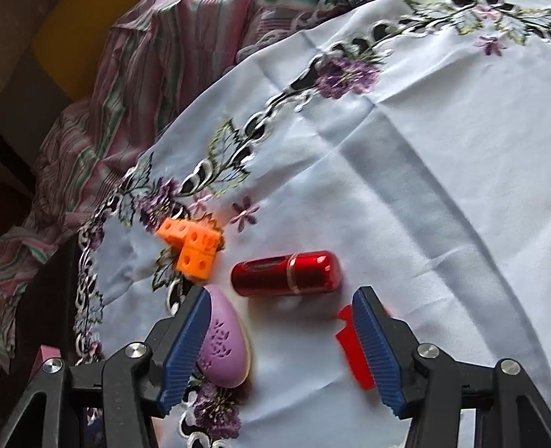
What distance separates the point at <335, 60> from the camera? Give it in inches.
9.7

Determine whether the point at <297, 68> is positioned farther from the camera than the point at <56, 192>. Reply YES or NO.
NO

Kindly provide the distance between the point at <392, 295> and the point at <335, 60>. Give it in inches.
8.4

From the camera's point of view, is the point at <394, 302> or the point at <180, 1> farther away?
point at <180, 1>

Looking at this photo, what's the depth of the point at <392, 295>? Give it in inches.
6.2

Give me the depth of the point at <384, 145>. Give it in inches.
7.6

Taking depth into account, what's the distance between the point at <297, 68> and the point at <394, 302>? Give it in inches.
9.6

